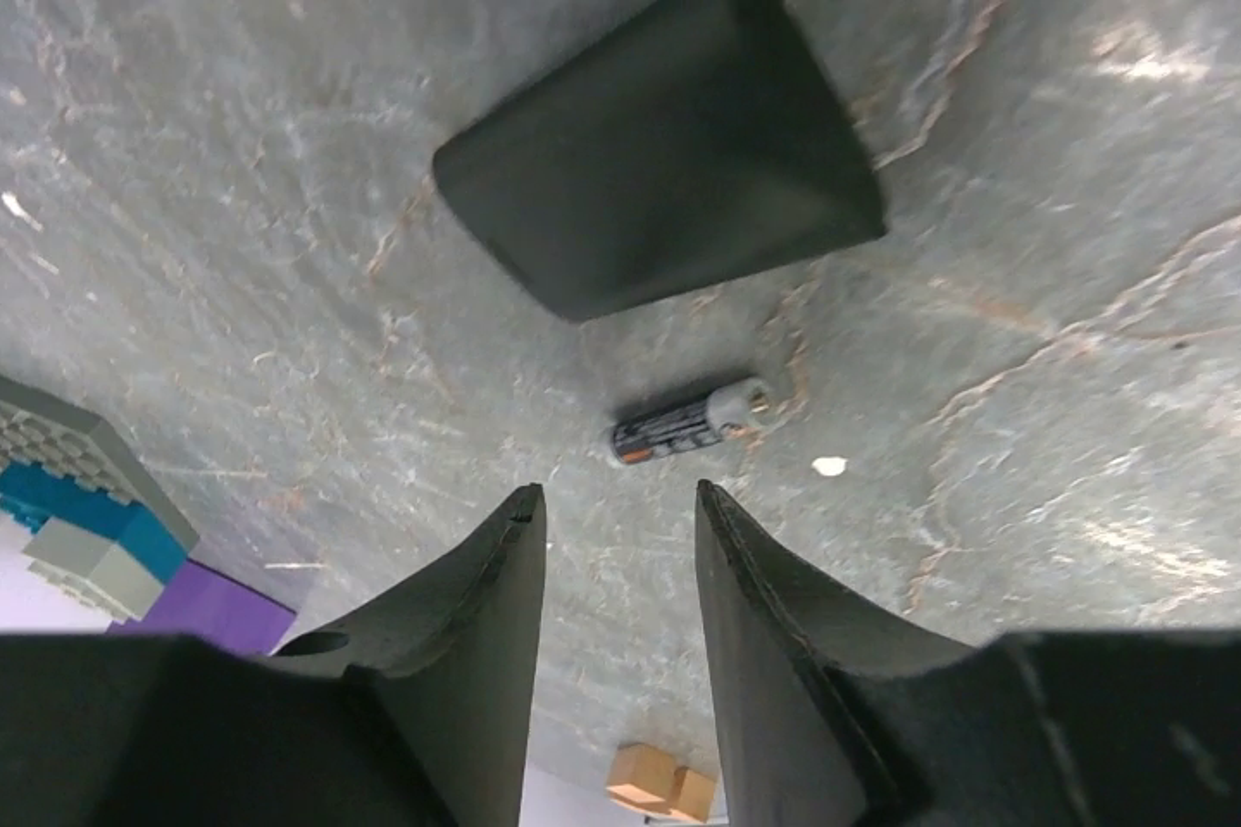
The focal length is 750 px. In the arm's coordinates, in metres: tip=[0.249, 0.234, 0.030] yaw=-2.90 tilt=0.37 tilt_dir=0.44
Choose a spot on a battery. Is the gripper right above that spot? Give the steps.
Battery: pixel (729, 414)
Spot straight below the gripper: (643, 446)
Gap right in the image ≈ 0.017 m
Gap up in the image ≈ 0.018 m
Image right, in the arm's axes = (cos(yaw), sin(yaw)) = (cos(-2.90), sin(-2.90)) = (-0.971, -0.239)
Image up, in the arm's axes = (-sin(yaw), cos(yaw)) = (0.239, -0.971)
Move = gap right · image right + gap up · image up = 0.017 · (-0.971, -0.239) + 0.018 · (0.239, -0.971) = (-0.012, -0.022) m
Goal = tip + move = (0.249, 0.234) + (-0.012, -0.022) = (0.237, 0.212) m
Distance to move = √((-0.012)² + (-0.022)²) = 0.025 m
Lined up (within 0.02 m)? 0.025 ≥ 0.02, so no
